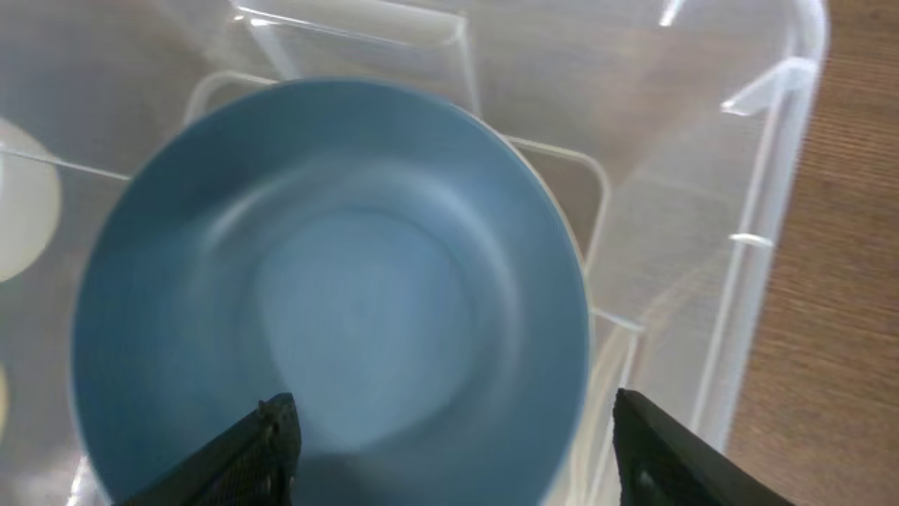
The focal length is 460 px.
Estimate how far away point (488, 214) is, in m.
0.19
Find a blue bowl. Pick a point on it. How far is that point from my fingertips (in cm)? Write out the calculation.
Where the fingertips would meet: at (444, 418), depth ≈ 9.5 cm
Blue bowl: at (330, 294), depth ≈ 22.0 cm
Ahead = object depth − fingertip depth = 22.0 − 9.5 = 12.5 cm
Right of the fingertips ≈ -5.5 cm
Down from the fingertips ≈ -1.4 cm
Total distance = √(ahead² + right² + down²) = √(12.5² + (-5.5)² + (-1.4)²) = 13.7 cm
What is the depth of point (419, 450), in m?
0.20
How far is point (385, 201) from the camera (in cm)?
21.8
